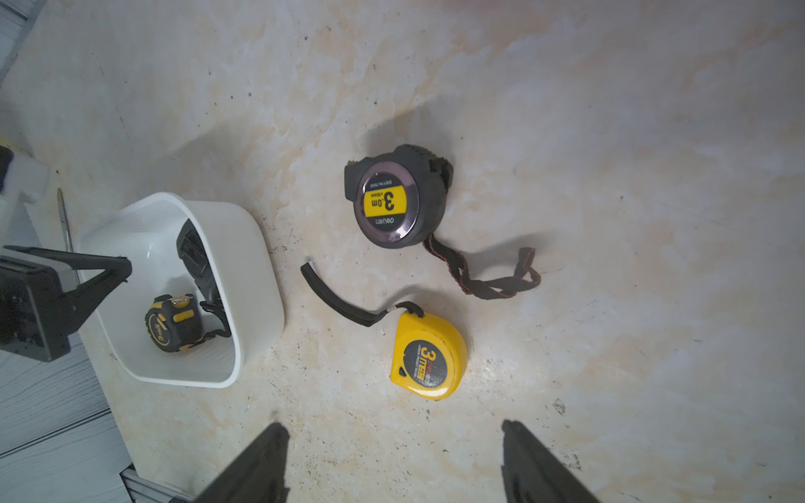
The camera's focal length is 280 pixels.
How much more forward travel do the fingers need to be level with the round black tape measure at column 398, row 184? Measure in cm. 11.2 cm forward.
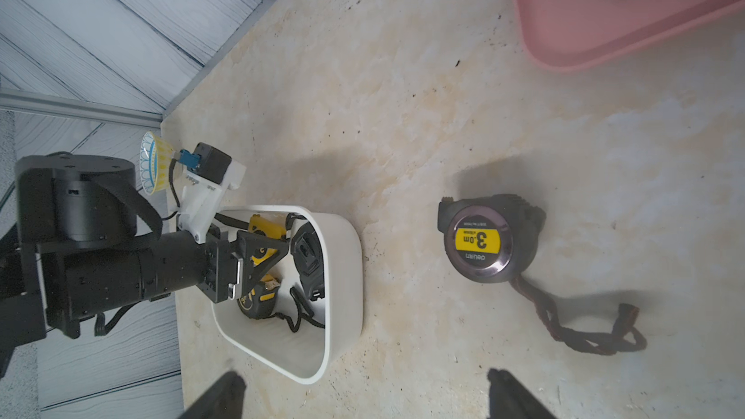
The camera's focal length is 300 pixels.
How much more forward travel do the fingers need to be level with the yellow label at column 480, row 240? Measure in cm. 11.7 cm forward.
